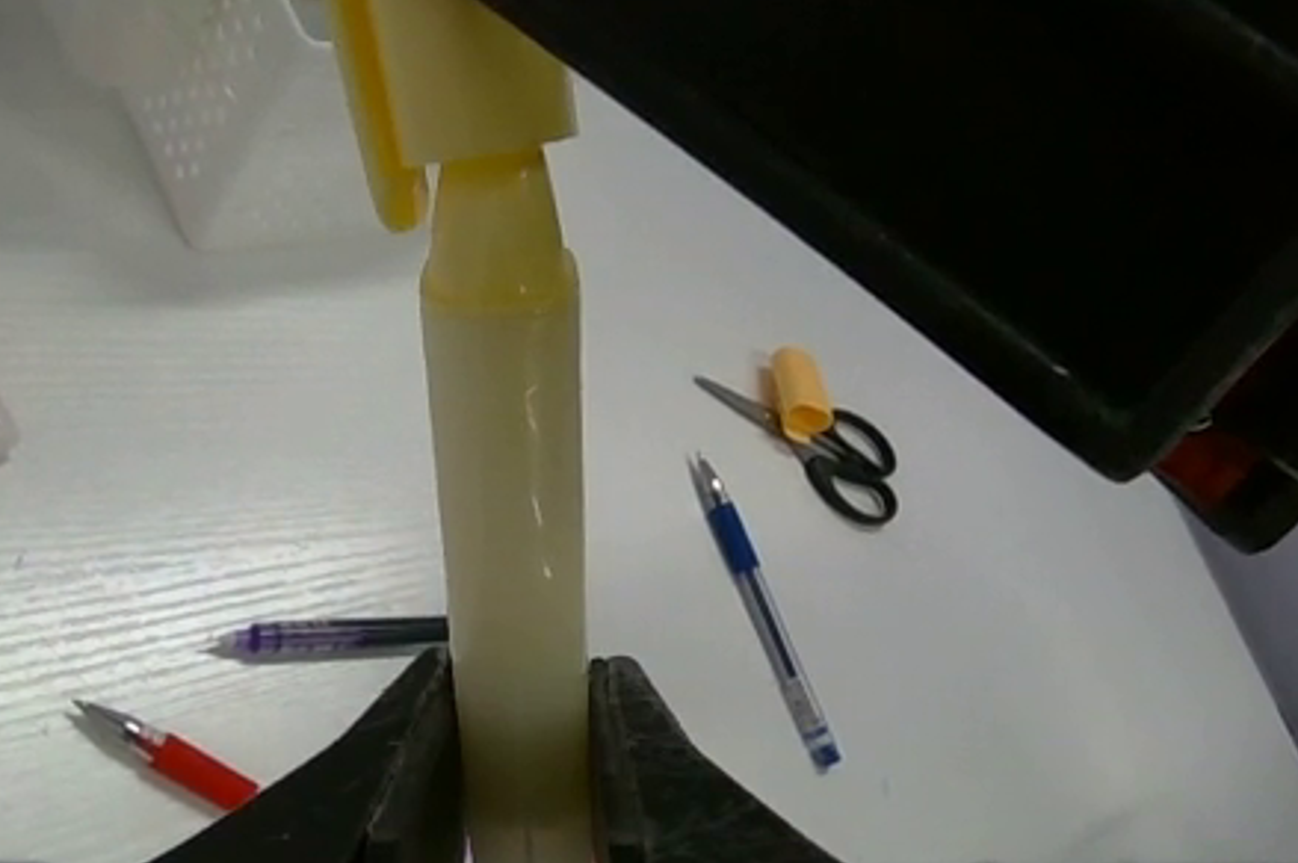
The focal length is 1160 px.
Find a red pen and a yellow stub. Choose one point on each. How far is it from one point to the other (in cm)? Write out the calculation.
Red pen: at (164, 752), depth ≈ 30.7 cm
Yellow stub: at (799, 391), depth ≈ 51.8 cm
Gap in the image plane ≈ 24.4 cm
Depth gap = 51.8 - 30.7 = 21.1 cm
Straight-line distance = √(gap in the image plane² + depth gap²) = √(24.4² + 21.1²) = 32.3 cm
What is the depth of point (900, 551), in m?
0.543
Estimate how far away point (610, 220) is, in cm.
52.1
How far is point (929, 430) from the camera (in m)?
0.600
